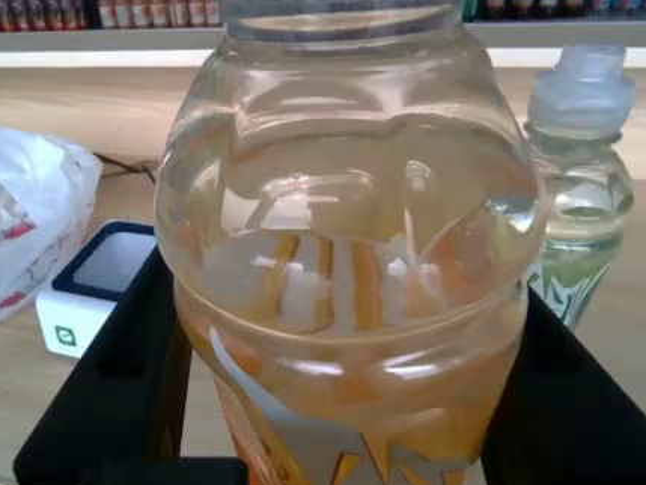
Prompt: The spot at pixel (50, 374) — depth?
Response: That's 0.388 meters.

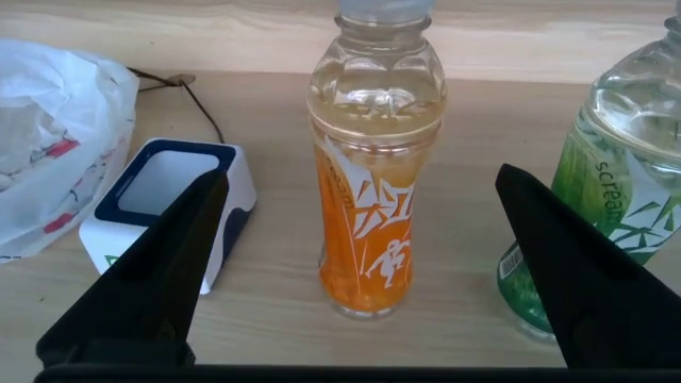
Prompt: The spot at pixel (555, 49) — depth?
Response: That's 0.510 meters.

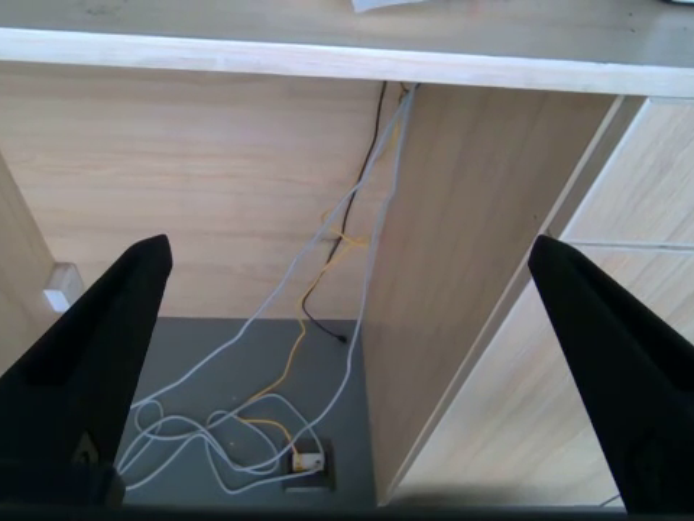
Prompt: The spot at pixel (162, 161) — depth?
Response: That's 0.943 meters.

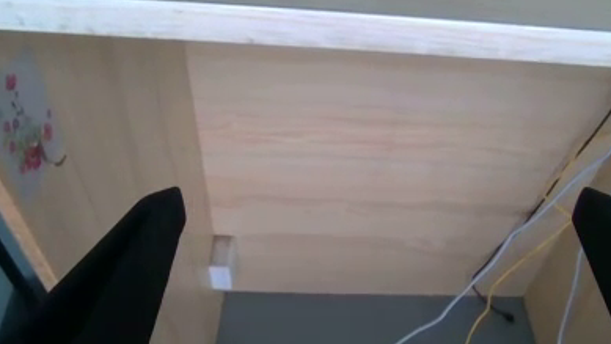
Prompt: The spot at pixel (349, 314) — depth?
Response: That's 1.249 meters.

